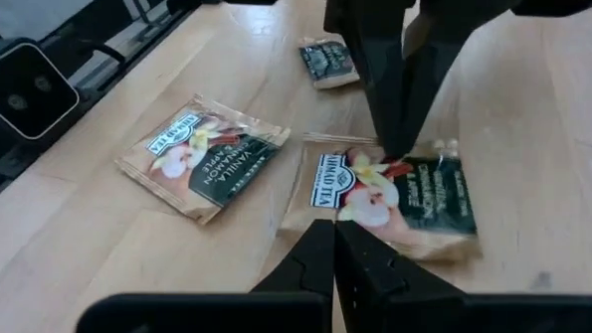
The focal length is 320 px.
Input: how much behind the point at (x=412, y=56) is the point at (x=538, y=109)
Output: 2.4 centimeters.
Input: Which one is farther, camera-wise: the point at (x=432, y=133) or the point at (x=285, y=20)?
Output: The point at (x=285, y=20).
Input: In the actual world, the point at (x=538, y=109) is how far from the point at (x=354, y=102)?
Output: 9.4 centimeters.
Input: i need the depth for the point at (x=123, y=254)
Output: 14.2 centimeters.
Input: the point at (x=354, y=102) further than 8 centimeters from cam
Yes or no?
Output: Yes.
